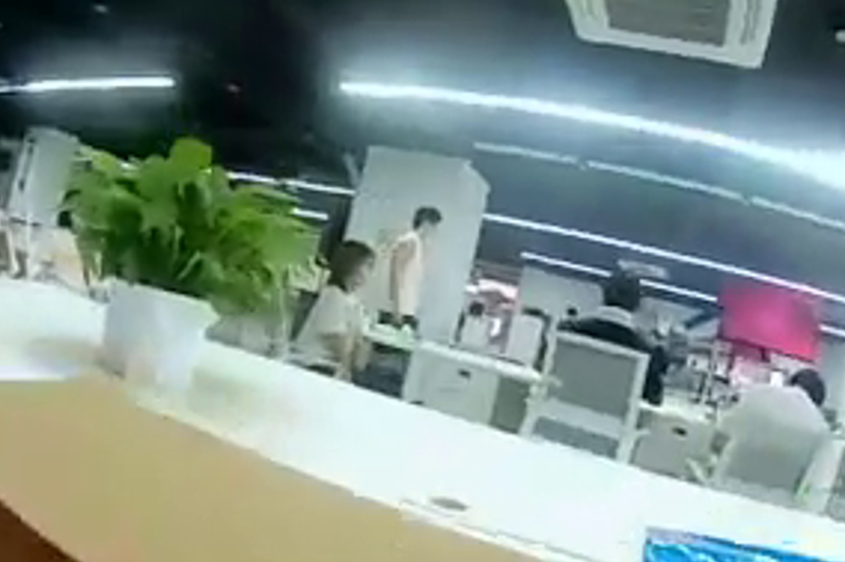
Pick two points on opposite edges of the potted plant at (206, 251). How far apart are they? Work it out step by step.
True size ≈ 29.4 cm
Opposite edges: (101, 275), (304, 229)
Size in the image = √((304 - 101)² + (275 - 229)²) = 208 px
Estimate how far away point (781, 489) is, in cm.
211.3
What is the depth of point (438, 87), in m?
3.794
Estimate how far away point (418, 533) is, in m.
0.245
